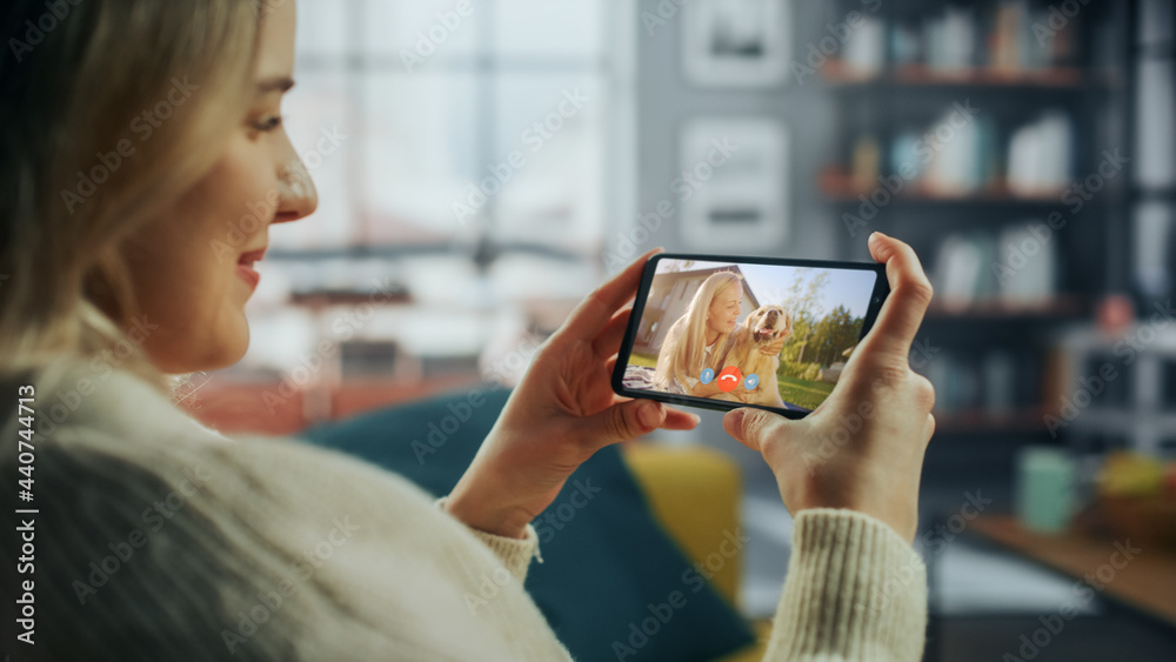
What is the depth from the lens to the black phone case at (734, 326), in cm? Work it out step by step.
Edge pixels: (627, 324), (865, 336)
Actual span parallel to the image plane ≈ 13.4 cm
Span in pixels = √((865 − 627)² + (336 − 324)²) = 238 px
Focal length ≈ 910 px
Depth = focal length × actual span ÷ span in pixels = 910 × 13.4 ÷ 238 = 51.2 cm
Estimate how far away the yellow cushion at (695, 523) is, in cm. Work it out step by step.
Edge pixels: (624, 449), (738, 601)
Actual span parallel to the image plane ≈ 28.5 cm
Span in pixels = √((738 − 624)² + (601 − 449)²) = 190 px
Depth = focal length × actual span ÷ span in pixels = 910 × 28.5 ÷ 190 = 136.5 cm
